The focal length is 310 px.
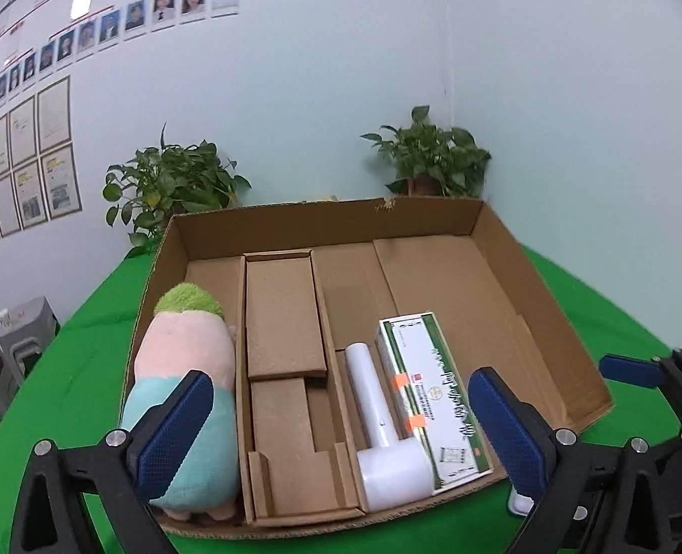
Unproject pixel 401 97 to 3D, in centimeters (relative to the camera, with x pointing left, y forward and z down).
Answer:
(-25.2, 111.9, -74.7)

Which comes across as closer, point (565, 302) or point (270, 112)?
point (565, 302)

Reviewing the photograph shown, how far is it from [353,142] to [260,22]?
2.172 ft

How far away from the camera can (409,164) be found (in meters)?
1.037

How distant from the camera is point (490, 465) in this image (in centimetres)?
21.4

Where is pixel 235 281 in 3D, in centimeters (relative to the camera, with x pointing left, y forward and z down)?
(13.8, 39.2, 0.6)

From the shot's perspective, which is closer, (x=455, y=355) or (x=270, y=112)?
(x=455, y=355)

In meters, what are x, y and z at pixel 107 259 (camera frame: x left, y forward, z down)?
(1.122, 1.177, -0.086)

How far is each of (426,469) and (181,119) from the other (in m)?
1.333

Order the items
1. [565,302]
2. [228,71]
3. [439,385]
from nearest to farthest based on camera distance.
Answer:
[439,385] → [565,302] → [228,71]

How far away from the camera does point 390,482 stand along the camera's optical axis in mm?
197

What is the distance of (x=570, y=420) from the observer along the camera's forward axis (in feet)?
0.868

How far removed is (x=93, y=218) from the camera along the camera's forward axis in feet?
3.561

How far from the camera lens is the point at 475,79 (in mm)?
910

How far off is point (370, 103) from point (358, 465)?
125.1 centimetres

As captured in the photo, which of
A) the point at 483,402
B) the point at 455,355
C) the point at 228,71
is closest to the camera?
the point at 483,402

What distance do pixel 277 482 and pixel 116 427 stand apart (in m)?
0.247

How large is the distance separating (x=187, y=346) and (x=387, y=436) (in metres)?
0.180

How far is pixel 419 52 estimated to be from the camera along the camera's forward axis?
1.030 m

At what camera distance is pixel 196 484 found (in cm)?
15.3

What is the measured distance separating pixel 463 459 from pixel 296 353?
18.2 centimetres

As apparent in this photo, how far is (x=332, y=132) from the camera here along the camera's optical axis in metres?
1.152

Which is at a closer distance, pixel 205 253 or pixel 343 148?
pixel 205 253
